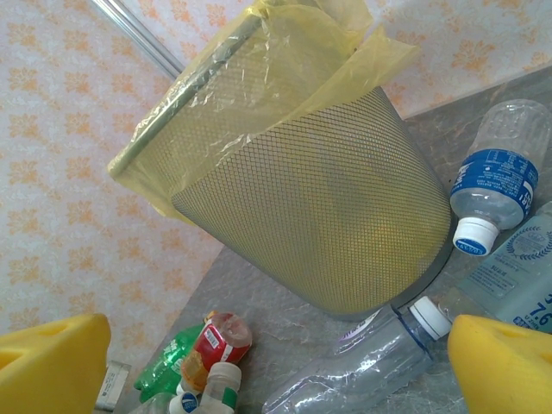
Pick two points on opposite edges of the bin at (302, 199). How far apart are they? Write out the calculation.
Physical size: about 22.6 cm
Edge pixels: (241, 255), (399, 42)
Size in pixels = sqrt((399 - 241)^2 + (255 - 42)^2) = 265 px
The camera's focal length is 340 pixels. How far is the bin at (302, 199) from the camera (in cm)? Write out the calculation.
Depth = focal length * physical size / size in pixels = 340 * 22.6 / 265 = 29.0 cm
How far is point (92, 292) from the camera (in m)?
0.69
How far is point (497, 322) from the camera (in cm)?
8.6
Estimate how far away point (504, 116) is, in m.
0.32
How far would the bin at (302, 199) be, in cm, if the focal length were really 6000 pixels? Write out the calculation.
Depth = focal length * physical size / size in pixels = 6000 * 22.6 / 265 = 511.7 cm
